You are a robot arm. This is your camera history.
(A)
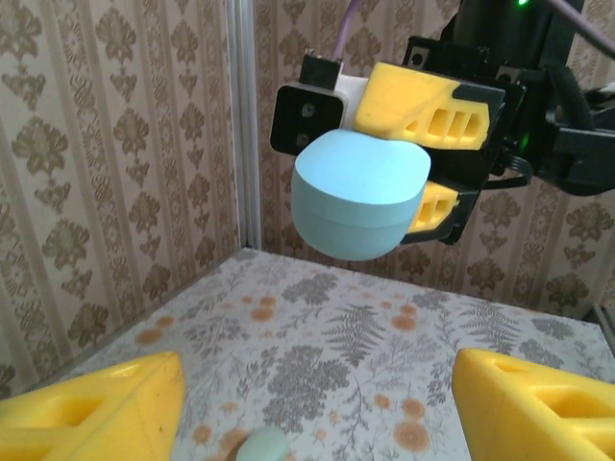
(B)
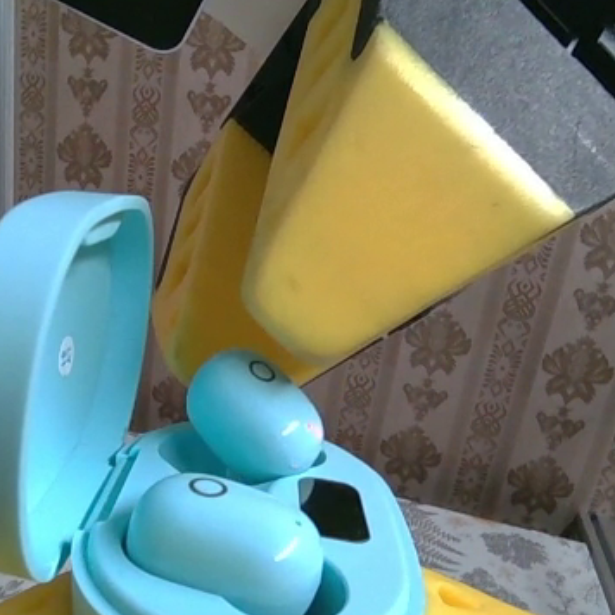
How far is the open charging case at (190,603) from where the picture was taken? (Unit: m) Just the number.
0.062
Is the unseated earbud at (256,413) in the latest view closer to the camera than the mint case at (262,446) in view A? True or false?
true
